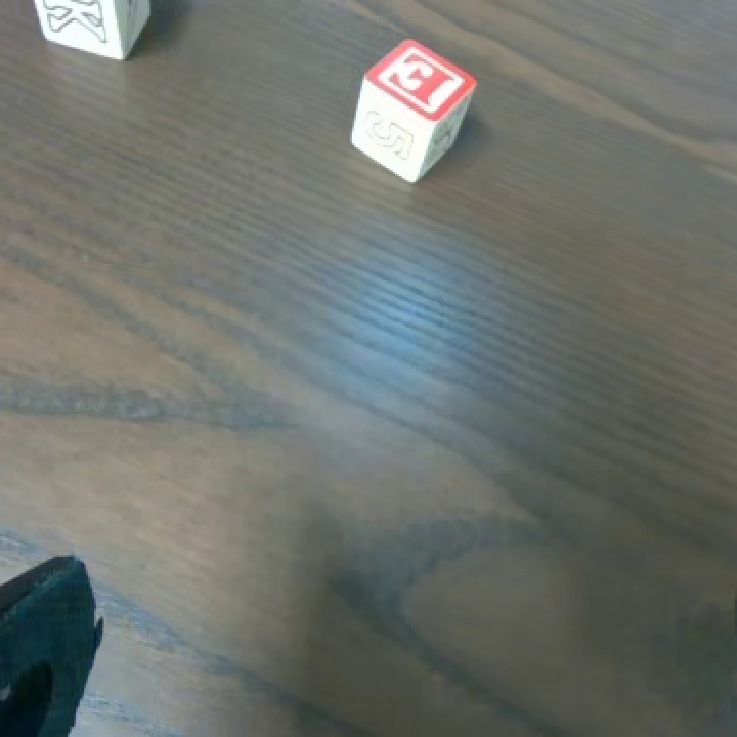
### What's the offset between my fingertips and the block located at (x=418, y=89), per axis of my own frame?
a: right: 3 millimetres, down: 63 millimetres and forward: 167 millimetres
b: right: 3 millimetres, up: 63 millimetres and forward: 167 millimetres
b

